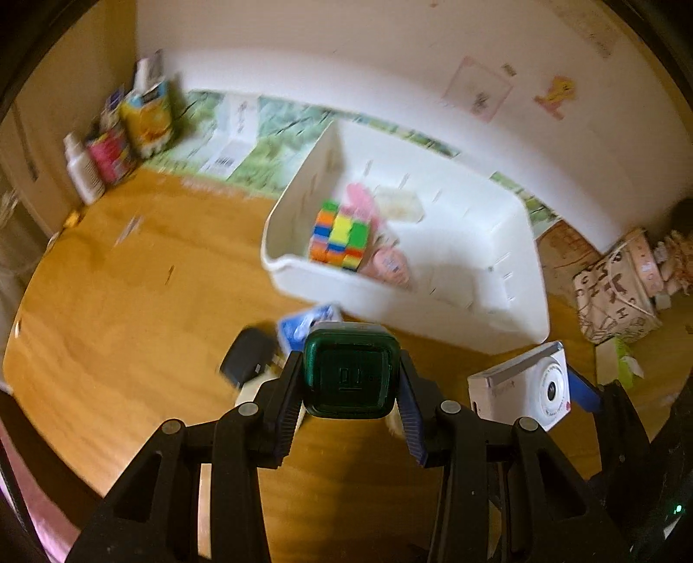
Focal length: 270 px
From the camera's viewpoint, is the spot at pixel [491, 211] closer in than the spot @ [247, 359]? No.
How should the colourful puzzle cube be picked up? Grip opposite faces gently, without twisting
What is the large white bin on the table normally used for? Holding and storing items
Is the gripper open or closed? The gripper is partly open, with its jaws on either side of a dark green object.
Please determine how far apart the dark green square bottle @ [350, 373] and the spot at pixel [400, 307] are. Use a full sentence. The straight-line distance between the dark green square bottle @ [350, 373] and the spot at pixel [400, 307] is 14.7 cm.
